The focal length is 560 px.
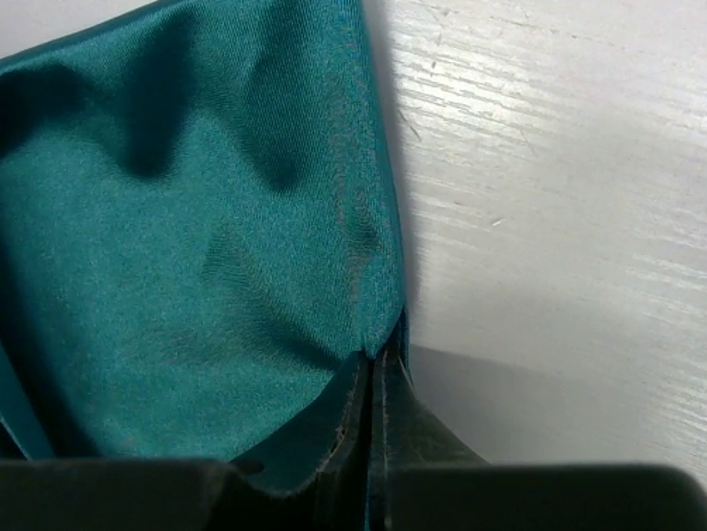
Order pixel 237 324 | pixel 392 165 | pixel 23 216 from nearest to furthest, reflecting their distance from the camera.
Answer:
1. pixel 392 165
2. pixel 237 324
3. pixel 23 216

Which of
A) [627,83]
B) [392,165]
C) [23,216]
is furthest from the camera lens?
[23,216]

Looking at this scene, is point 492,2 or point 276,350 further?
point 276,350

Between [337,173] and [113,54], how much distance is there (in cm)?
7.1

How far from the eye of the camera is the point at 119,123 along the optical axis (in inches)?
6.44

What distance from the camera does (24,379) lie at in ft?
0.64

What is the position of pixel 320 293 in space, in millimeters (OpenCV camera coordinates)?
(-9, 8, 150)

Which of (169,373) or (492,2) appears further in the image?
(169,373)

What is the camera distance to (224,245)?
0.16 m

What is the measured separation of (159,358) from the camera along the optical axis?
0.569ft

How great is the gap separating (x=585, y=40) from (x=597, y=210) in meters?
0.04

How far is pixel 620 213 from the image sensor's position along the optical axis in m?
0.12

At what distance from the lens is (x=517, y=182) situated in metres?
0.13

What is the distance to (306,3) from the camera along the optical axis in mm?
138

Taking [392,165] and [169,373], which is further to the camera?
[169,373]

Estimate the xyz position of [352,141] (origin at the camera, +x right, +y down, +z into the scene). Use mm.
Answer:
(0, -31, 141)

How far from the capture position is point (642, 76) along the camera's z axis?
0.12m

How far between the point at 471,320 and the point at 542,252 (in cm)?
2.5

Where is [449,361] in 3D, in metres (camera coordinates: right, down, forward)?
(0.025, 0.025, 0.144)

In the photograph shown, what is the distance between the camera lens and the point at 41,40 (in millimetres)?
174

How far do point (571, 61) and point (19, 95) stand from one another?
0.508 ft

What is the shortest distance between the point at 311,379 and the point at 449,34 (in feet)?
0.31

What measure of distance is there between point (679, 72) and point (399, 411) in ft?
0.30
